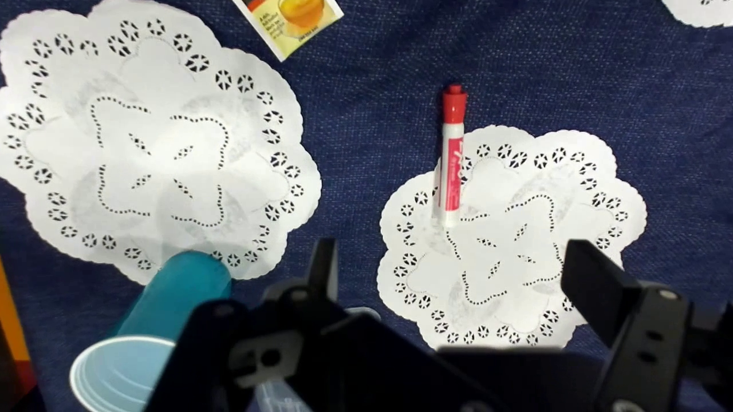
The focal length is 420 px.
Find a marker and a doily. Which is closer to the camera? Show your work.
Marker: at (454, 95), depth: about 30.2 cm
Doily: at (469, 276), depth: about 40.0 cm
Compare the depths: 30.2 < 40.0
Closer to the camera: marker
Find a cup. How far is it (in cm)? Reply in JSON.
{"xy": [118, 367], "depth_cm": 30.0}
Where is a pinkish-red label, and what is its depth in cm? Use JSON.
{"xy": [456, 142], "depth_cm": 31.6}
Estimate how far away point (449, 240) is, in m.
0.378
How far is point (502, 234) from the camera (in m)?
0.380
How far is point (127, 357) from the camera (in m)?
0.299
